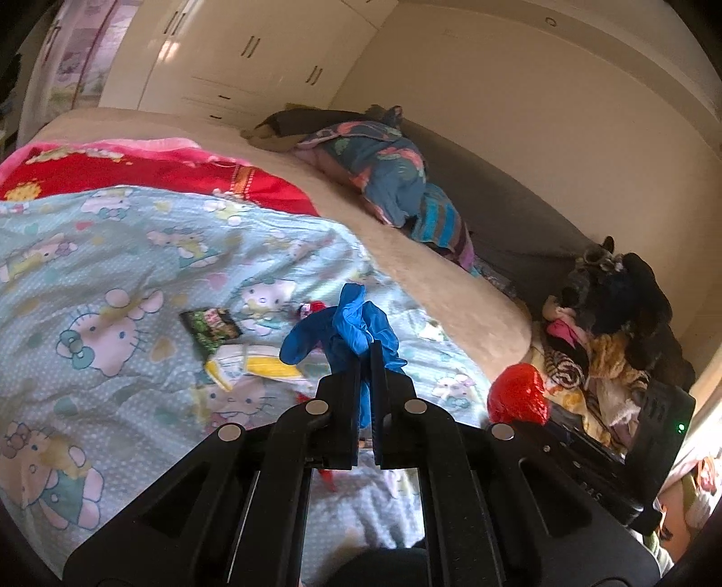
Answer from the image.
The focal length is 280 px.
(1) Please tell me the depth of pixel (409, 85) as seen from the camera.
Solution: 81.6 in
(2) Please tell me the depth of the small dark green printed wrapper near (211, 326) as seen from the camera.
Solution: 10.6 in
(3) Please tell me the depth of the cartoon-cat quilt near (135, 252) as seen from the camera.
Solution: 10.8 in
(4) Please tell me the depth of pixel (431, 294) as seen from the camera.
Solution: 30.8 in
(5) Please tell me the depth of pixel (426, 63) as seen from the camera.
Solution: 76.2 in
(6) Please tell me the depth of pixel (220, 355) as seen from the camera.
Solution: 9.6 in
